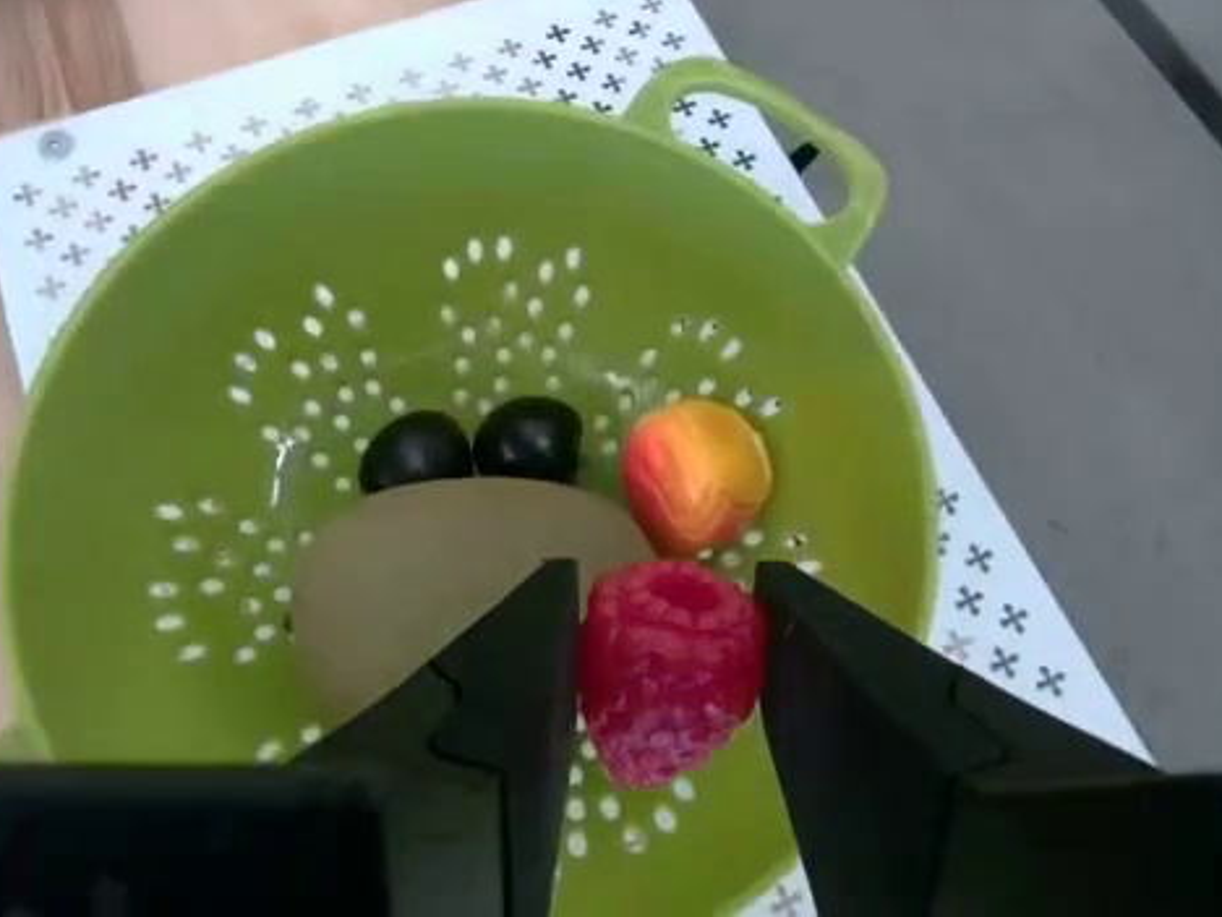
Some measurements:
### Which direction, left or right, in the image should the orange-red fruit at (695, 458) be carried to place it onto the green colander?
left

### If the red strawberry at (672, 651) gets picked up only if it is not closer to the camera than the green colander, does the red strawberry at (672, 651) get picked up?
no

### If the picture were rotated 90 degrees clockwise, would the green colander appear below or above the orange-red fruit at (695, 458)?
above

